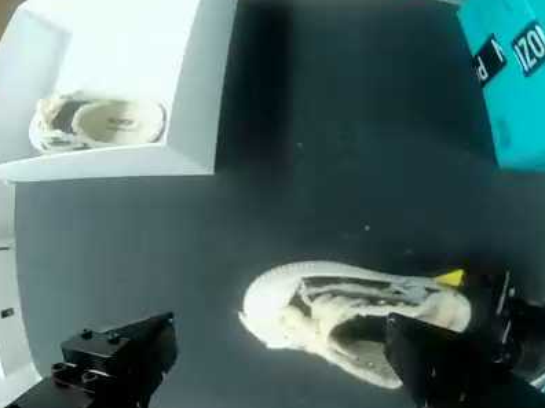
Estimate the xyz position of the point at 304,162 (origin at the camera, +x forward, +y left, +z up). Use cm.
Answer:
(34.2, -3.8, 4.9)

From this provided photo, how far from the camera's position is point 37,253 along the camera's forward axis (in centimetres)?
36.0

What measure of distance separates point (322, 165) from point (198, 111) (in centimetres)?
15.5

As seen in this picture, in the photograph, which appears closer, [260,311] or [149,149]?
[149,149]

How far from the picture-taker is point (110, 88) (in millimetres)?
366

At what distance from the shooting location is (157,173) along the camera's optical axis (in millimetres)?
333

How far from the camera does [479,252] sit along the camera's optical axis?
1.041 ft

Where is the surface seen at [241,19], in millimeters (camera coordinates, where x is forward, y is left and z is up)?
(361, 46, 269)

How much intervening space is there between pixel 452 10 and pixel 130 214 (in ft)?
1.976

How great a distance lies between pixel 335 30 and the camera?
352mm

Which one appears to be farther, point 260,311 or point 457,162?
point 457,162

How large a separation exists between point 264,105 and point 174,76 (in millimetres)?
138

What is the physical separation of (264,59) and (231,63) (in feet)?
0.145

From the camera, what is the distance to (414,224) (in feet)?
1.075

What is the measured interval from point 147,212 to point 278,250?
174 millimetres

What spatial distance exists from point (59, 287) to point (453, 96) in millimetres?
655

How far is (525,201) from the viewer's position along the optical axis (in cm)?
31.6

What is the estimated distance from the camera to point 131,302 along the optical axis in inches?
13.57

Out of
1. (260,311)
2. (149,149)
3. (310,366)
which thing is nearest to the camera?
(149,149)

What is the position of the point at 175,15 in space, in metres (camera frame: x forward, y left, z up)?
(0.370, 0.153, 0.298)

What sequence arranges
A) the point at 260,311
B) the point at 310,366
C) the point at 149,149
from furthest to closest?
the point at 310,366
the point at 260,311
the point at 149,149

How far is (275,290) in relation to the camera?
28.6 cm

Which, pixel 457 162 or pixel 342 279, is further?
pixel 457 162
